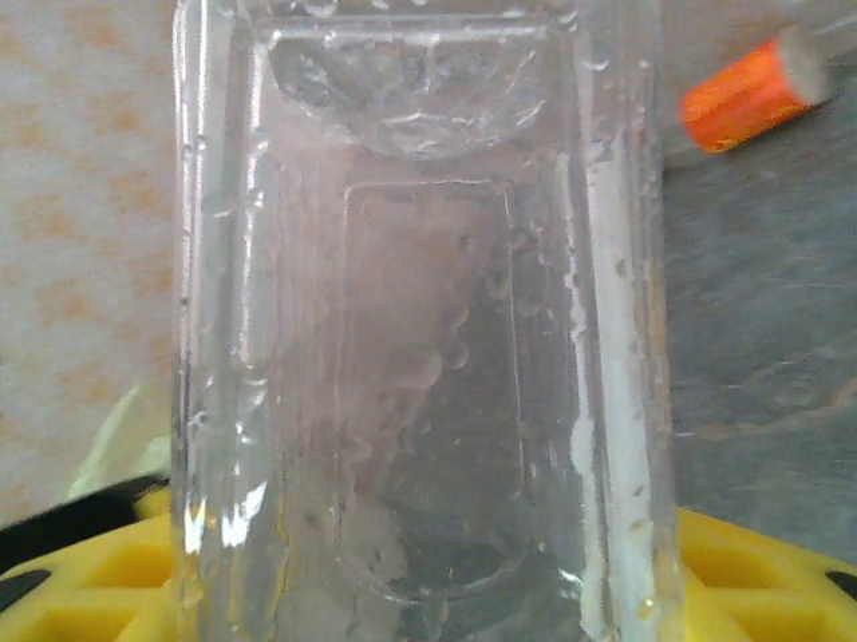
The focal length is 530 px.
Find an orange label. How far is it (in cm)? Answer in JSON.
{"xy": [745, 99], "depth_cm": 38.1}
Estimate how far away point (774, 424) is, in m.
0.304
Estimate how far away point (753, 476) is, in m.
0.300
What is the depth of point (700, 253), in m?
0.412
